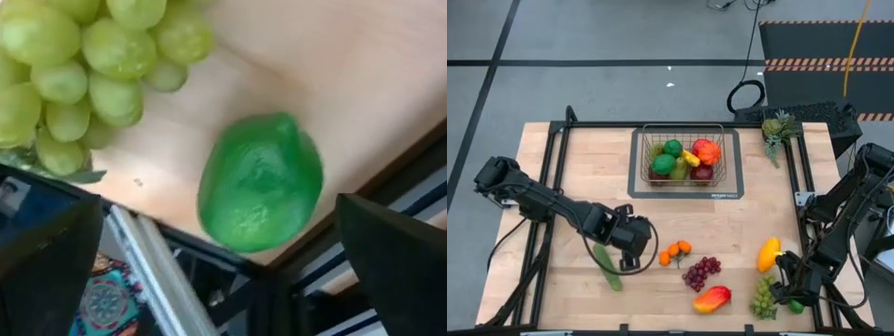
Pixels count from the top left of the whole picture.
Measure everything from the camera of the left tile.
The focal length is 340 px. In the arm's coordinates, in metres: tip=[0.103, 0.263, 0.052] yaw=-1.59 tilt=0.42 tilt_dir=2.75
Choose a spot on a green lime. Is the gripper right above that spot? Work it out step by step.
Green lime: pixel (261, 181)
Going straight down, the gripper lands at: (231, 100)
Error right in the picture ~ 0.015 m
Error up in the picture ~ -0.010 m
Picture right, in the arm's axes = (cos(yaw), sin(yaw)) = (cos(-1.59), sin(-1.59)) = (-0.019, -1.000)
Picture up, in the arm's axes = (-sin(yaw), cos(yaw)) = (1.000, -0.019)
Move = error right * picture right + error up * picture up = 0.015 * (-0.019, -1.000) + (-0.010) * (1.000, -0.019) = (-0.010, -0.015) m
Target = tip + move = (0.103, 0.263) + (-0.010, -0.015) = (0.093, 0.248) m
Length of the move = sqrt((-0.010)**2 + (-0.015)**2) = 0.018 m
Lined up (within 0.02 m)? 0.018 < 0.02, so yes
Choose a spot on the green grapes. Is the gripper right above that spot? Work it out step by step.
Green grapes: pixel (74, 47)
Going straight down, the gripper lands at: (231, 100)
Error right in the picture ~ -0.049 m
Error up in the picture ~ 0.040 m
Picture right, in the arm's axes = (cos(yaw), sin(yaw)) = (cos(-1.59), sin(-1.59)) = (-0.019, -1.000)
Picture up, in the arm's axes = (-sin(yaw), cos(yaw)) = (1.000, -0.019)
Move = error right * picture right + error up * picture up = -0.049 * (-0.019, -1.000) + 0.040 * (1.000, -0.019) = (0.041, 0.048) m
Target = tip + move = (0.103, 0.263) + (0.041, 0.048) = (0.144, 0.311) m
Length of the move = sqrt(0.041**2 + 0.048**2) = 0.063 m
Lined up (within 0.02 m)? 0.063 >= 0.02, so no
